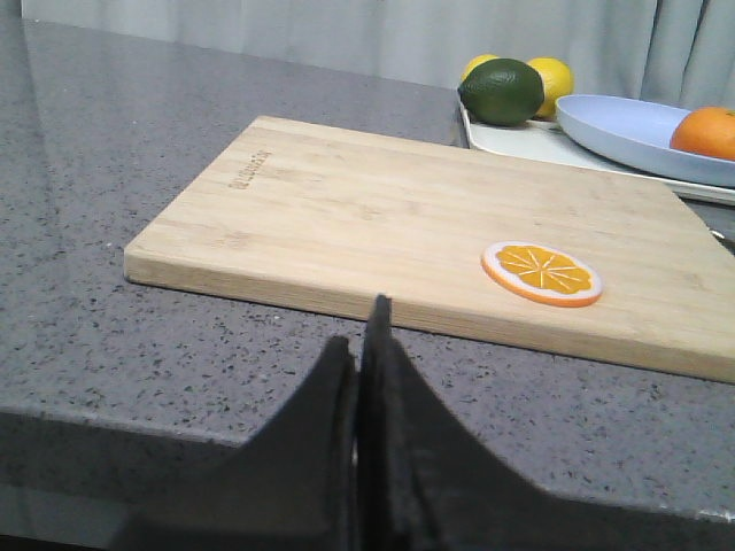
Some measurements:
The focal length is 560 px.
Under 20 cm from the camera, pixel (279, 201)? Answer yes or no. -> No.
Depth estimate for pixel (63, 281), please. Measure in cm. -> 25.1
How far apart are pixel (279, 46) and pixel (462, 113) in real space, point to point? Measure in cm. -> 28.8
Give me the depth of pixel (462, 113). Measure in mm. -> 606
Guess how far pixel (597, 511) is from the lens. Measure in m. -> 0.187
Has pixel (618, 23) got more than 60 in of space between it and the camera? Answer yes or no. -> No.
